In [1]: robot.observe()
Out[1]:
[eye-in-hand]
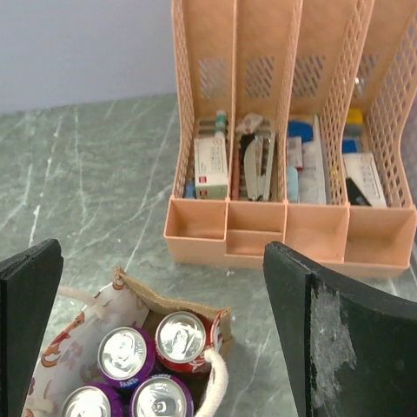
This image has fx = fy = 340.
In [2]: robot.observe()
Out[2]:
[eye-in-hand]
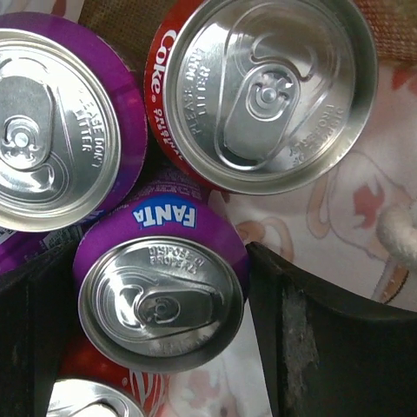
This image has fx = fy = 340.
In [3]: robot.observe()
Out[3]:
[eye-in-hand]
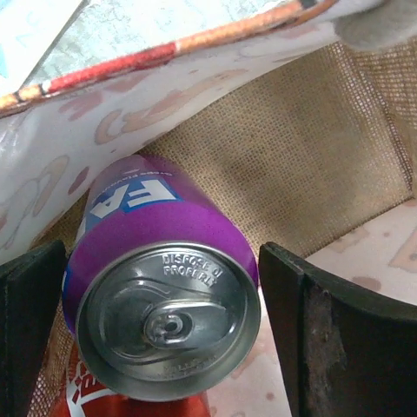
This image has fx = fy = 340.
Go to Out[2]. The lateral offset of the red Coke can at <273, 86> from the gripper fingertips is 2.8 centimetres to the right.
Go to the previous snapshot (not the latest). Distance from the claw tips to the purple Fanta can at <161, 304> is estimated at 4.3 centimetres.
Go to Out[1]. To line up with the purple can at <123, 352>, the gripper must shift left.
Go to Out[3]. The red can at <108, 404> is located 6.4 centimetres from the end effector's fingertips.
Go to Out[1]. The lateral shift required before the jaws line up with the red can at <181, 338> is 1.0 centimetres to the right.
